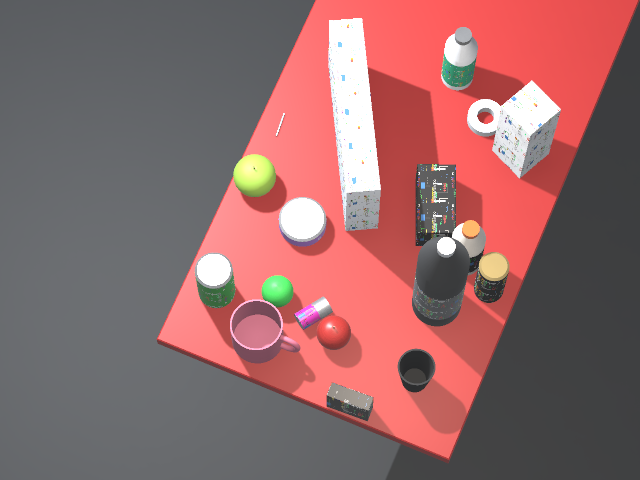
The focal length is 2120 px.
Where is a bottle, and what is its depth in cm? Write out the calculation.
Position in the image: (440, 280)
Opposite edges: (415, 277), (465, 285)
Apparent span = sqrt((465 - 415)**2 + (285 - 277)**2) = 51 px
Physical span ~ 8.4 cm
Distance = focal length * physical span / apparent span = 2120 * 8.4 / 51 = 349.2 cm
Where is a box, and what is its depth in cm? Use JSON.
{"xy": [525, 129], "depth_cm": 364.0}
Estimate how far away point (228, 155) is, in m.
4.794
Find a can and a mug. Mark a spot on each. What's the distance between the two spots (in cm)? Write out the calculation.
Can: at (302, 221), depth ~ 377.1 cm
Mug: at (259, 332), depth ~ 373.6 cm
Gap across the image ~ 21.0 cm
Depth gap = 377.1 - 373.6 = 3.5 cm
Total distance = sqrt(gap across the image**2 + depth gap**2) = sqrt(21.0**2 + 3.5**2) = 21.3 cm
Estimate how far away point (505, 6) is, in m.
3.948
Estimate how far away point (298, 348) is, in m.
3.673
